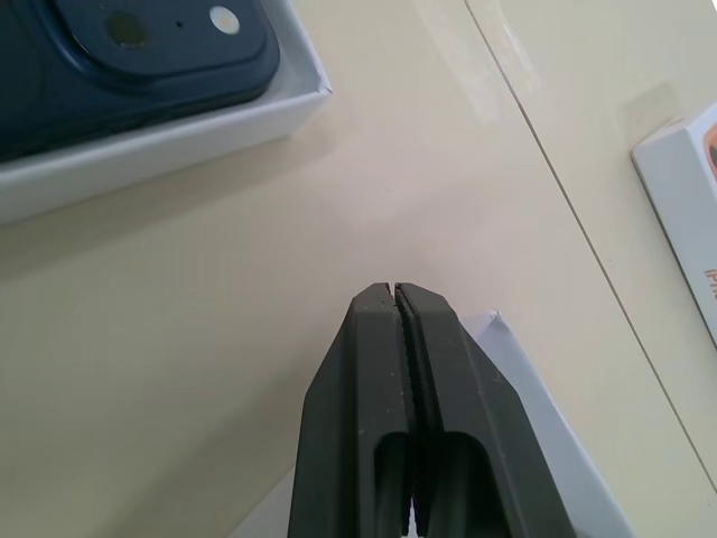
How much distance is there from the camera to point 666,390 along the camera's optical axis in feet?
0.748

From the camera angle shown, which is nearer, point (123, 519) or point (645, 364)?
point (123, 519)

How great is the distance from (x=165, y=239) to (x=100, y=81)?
3.8cm

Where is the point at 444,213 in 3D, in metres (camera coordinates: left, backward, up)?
(-0.034, -0.162, 0.020)

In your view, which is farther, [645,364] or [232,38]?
[645,364]

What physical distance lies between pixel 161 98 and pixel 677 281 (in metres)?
0.296

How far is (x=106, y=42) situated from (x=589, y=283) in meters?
0.210

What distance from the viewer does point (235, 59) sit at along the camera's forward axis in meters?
0.097

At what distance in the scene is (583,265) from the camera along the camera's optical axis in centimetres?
20.9

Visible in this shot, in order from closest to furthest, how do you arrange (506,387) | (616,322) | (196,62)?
(506,387), (196,62), (616,322)

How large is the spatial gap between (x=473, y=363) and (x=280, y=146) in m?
0.090

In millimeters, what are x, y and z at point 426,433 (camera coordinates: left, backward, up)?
(-10, -59, -22)

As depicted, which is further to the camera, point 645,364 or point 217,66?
point 645,364

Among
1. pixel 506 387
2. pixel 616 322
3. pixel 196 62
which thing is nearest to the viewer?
pixel 506 387

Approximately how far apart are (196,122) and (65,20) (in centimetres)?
2.8

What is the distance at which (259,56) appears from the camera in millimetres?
101

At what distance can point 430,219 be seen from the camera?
6.17 inches

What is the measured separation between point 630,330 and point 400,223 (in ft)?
0.497

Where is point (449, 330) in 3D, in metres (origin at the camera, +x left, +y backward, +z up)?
(-0.016, -0.072, -0.010)

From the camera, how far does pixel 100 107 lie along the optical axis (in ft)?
0.271

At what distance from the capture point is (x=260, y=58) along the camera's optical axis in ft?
0.333

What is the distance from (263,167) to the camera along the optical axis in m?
0.126

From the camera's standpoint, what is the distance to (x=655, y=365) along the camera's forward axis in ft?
0.747
